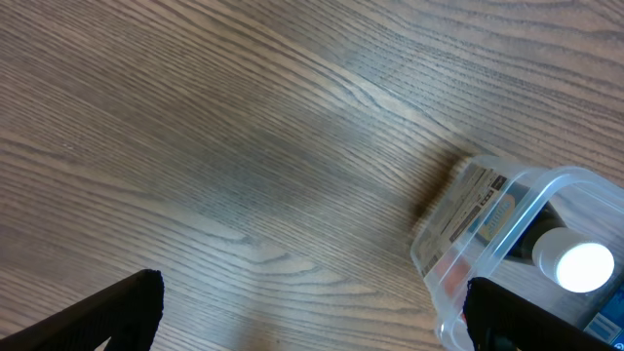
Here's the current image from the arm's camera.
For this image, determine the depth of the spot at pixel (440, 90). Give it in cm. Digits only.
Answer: 25.0
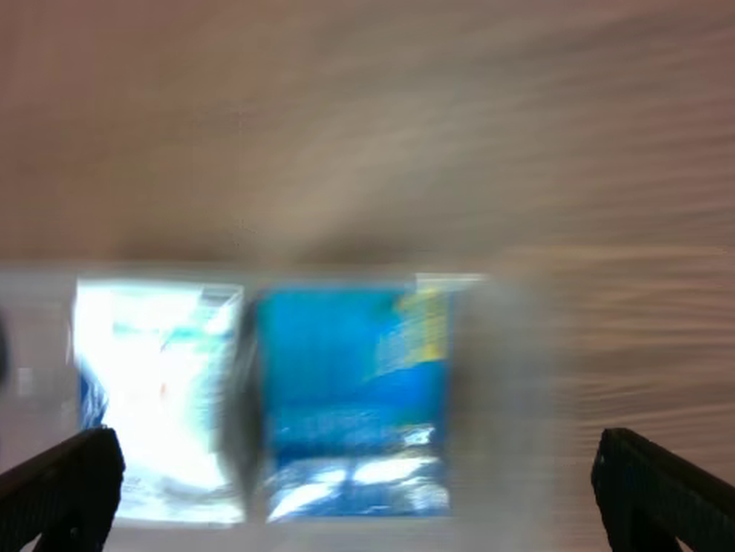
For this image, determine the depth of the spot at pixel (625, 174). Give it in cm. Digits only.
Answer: 26.1
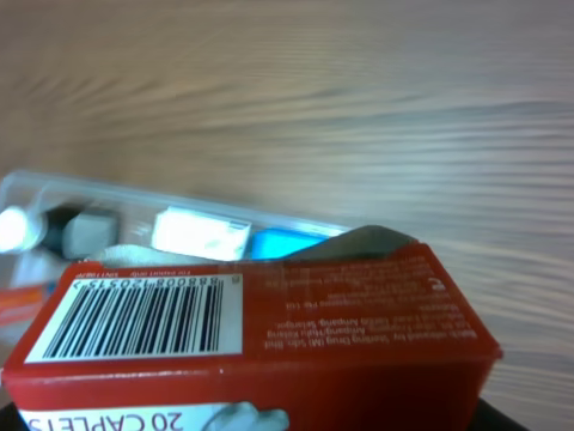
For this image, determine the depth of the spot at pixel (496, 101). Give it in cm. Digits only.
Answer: 32.9
